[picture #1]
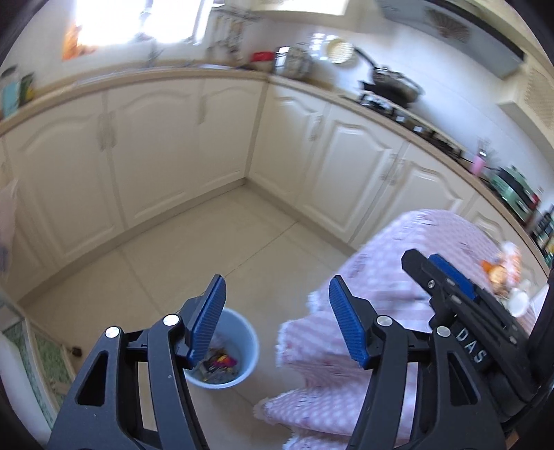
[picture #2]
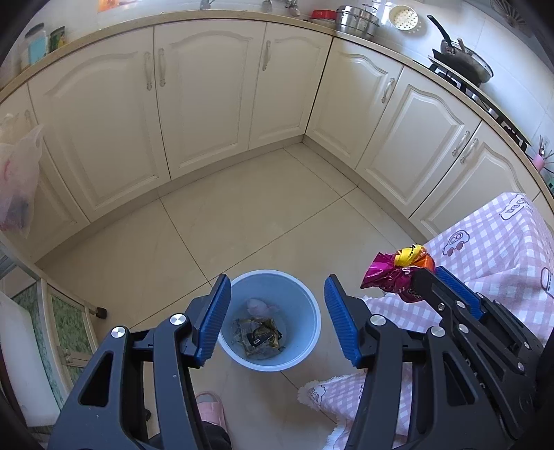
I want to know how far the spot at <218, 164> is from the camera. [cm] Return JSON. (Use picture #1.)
{"result_cm": 115.5}
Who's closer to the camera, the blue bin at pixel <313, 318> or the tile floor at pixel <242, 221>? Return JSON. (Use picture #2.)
{"result": "blue bin"}
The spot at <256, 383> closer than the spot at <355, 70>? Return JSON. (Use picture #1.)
{"result": true}
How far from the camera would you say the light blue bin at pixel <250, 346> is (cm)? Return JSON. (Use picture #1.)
{"result_cm": 53.8}
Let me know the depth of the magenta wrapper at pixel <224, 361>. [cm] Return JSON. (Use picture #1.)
{"result_cm": 60.4}
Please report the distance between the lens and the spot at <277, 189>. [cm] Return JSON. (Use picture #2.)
{"result_cm": 103.7}
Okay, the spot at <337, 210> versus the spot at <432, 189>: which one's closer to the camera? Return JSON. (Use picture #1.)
{"result": "spot at <432, 189>"}
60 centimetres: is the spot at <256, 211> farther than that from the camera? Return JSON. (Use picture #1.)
{"result": true}
